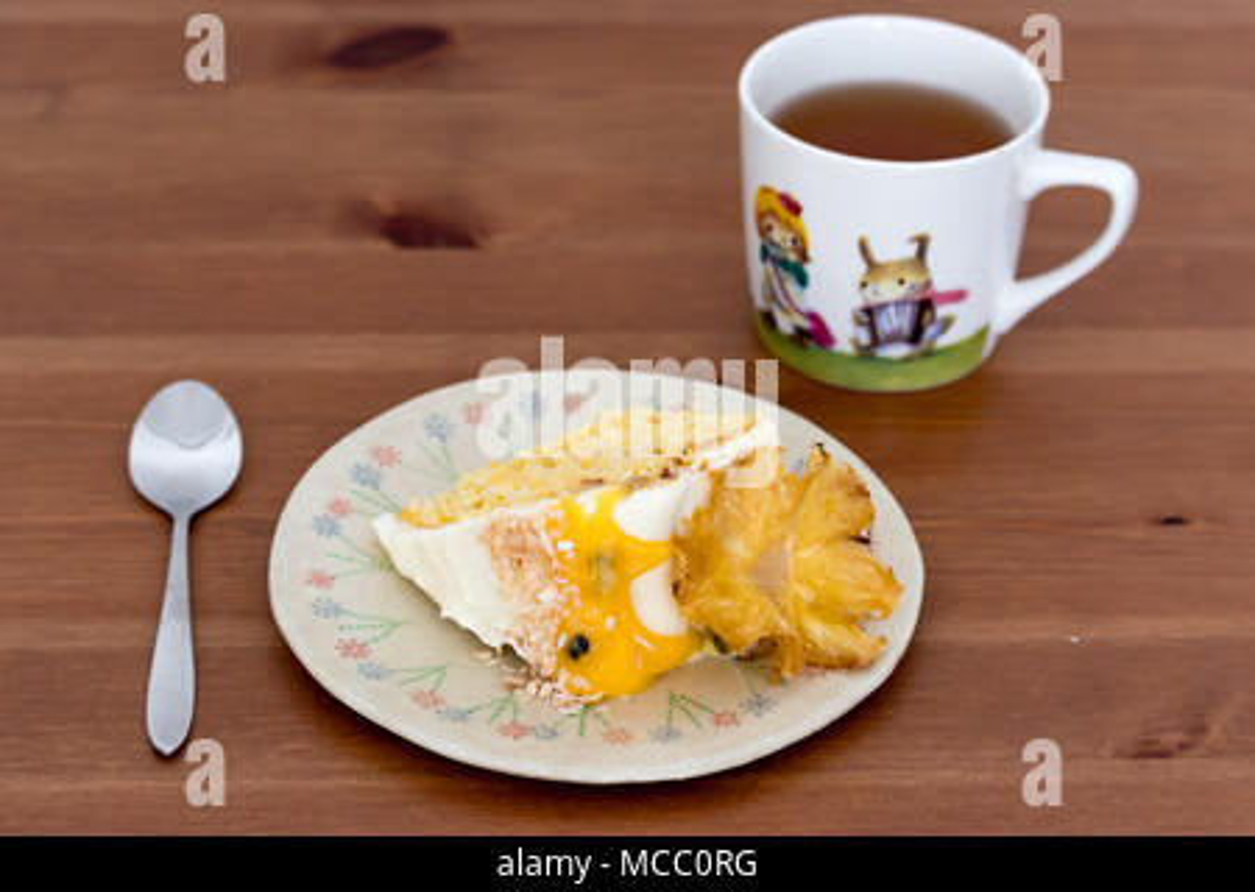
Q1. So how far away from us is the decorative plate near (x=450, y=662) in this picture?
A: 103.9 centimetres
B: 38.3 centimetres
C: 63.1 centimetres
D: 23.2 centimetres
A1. C

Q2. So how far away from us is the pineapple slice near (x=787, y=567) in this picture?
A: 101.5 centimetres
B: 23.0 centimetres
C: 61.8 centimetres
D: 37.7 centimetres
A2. C

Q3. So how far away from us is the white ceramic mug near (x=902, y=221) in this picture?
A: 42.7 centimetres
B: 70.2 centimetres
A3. B

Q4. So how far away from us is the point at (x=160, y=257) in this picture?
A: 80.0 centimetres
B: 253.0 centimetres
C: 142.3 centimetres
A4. A

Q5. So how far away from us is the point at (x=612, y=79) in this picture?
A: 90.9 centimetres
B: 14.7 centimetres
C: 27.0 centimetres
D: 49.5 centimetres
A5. A

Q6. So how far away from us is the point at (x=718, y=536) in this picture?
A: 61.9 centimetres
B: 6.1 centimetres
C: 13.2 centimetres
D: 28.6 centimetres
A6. A

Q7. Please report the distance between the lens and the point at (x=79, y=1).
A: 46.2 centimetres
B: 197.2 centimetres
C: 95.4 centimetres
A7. C

